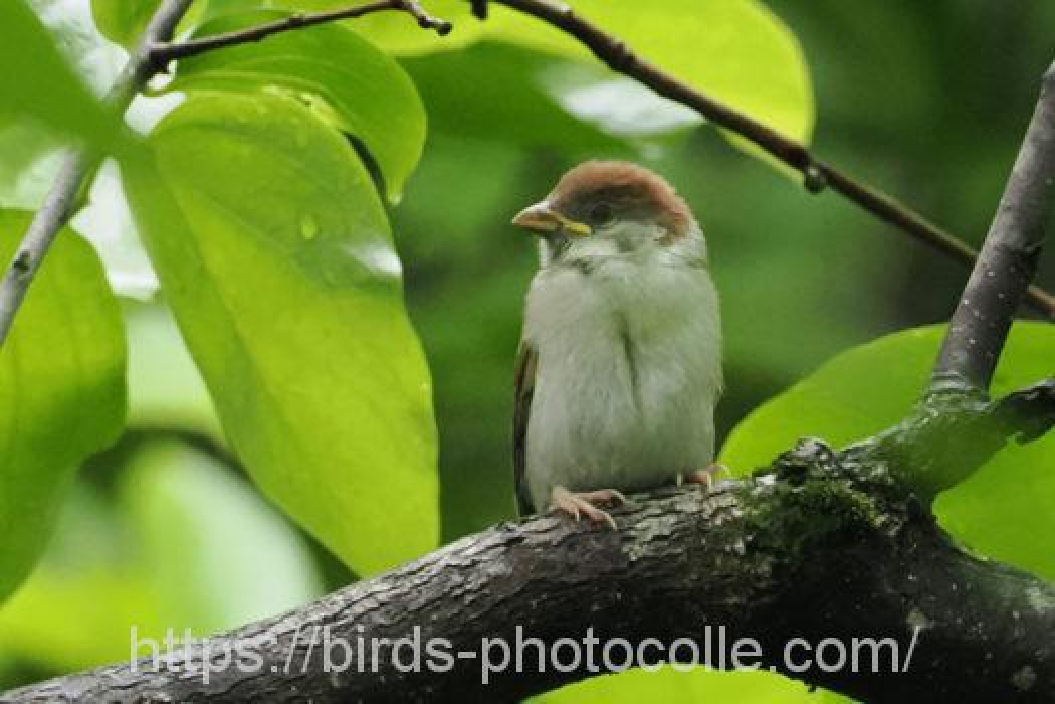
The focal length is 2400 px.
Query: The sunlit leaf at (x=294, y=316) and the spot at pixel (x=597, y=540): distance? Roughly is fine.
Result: I'd say 4 inches.
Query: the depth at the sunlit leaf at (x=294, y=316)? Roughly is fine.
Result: Depth: 21 inches.
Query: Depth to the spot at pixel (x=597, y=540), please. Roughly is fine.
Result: Depth: 23 inches.
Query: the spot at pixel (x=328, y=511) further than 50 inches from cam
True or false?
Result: false
